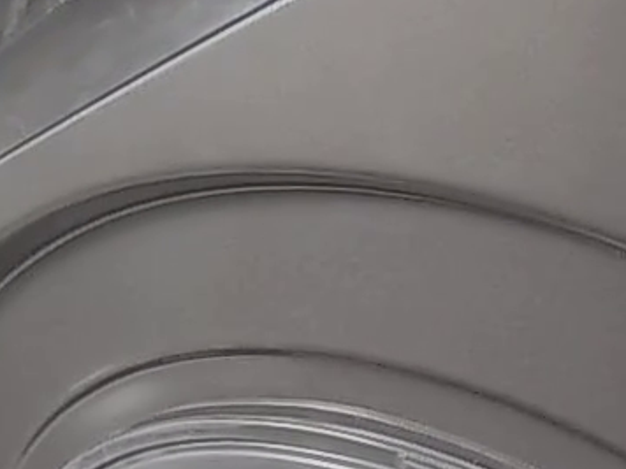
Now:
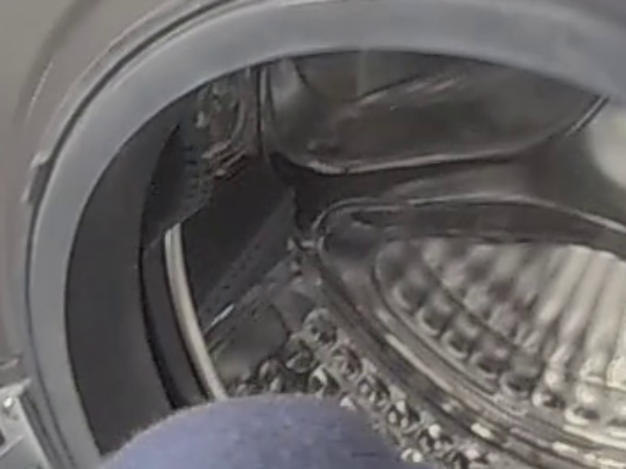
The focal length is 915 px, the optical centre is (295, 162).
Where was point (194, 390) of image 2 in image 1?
out of view
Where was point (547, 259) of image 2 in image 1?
out of view
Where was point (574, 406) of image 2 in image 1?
out of view
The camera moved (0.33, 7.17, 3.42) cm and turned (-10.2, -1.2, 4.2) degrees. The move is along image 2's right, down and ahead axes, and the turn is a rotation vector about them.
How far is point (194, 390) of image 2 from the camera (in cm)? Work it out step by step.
Same point in image 1: out of view, so can't triangulate
Estimated depth ≈ 39.5 cm
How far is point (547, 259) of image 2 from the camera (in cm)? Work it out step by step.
Same point in image 1: out of view, so can't triangulate
Estimated depth ≈ 54.1 cm
